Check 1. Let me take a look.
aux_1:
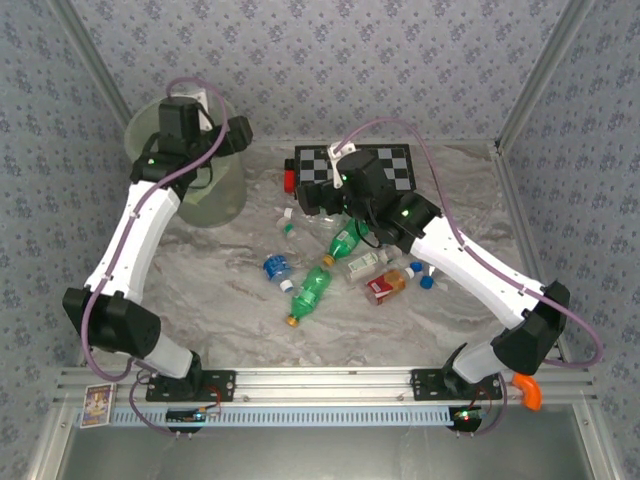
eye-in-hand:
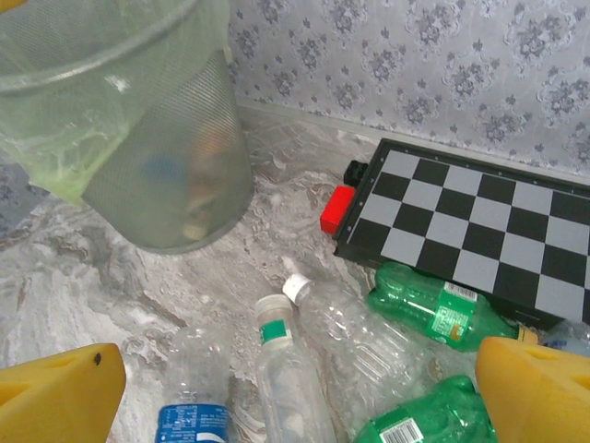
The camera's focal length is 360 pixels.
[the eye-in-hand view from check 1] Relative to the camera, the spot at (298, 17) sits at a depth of 51 centimeters.
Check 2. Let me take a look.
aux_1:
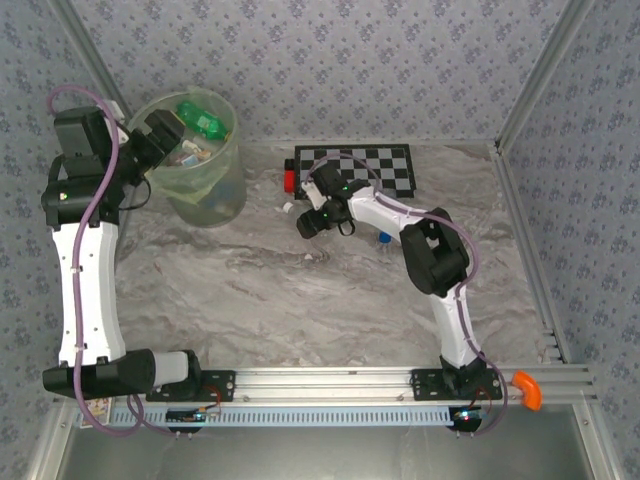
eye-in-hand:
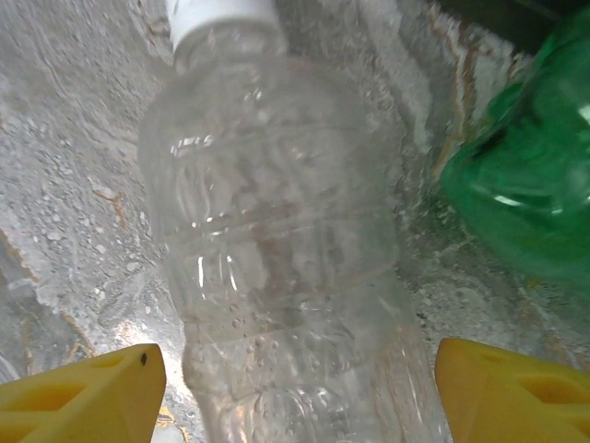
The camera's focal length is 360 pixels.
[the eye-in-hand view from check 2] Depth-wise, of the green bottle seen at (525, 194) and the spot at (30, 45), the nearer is the green bottle seen at (525, 194).
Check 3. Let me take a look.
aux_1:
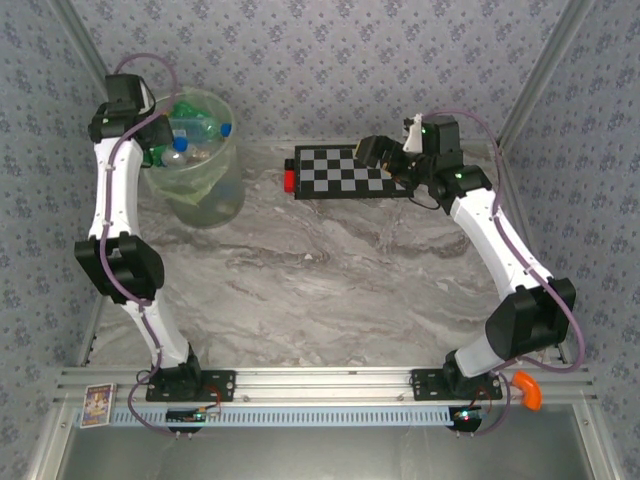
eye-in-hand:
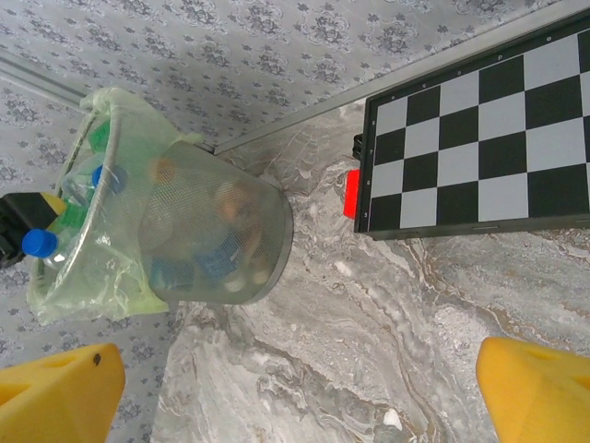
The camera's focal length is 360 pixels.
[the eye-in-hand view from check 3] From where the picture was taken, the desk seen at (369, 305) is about 43 centimeters away.
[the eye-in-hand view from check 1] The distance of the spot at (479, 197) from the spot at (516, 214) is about 4 centimeters.
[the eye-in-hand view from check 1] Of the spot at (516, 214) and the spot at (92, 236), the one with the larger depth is the spot at (92, 236).
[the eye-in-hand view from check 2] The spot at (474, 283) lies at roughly 12 centimeters from the camera.
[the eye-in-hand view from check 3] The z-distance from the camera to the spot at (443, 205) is 35 centimeters.
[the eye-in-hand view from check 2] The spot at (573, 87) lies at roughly 7 centimeters from the camera.
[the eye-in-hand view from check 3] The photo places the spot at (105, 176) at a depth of 35 centimeters.
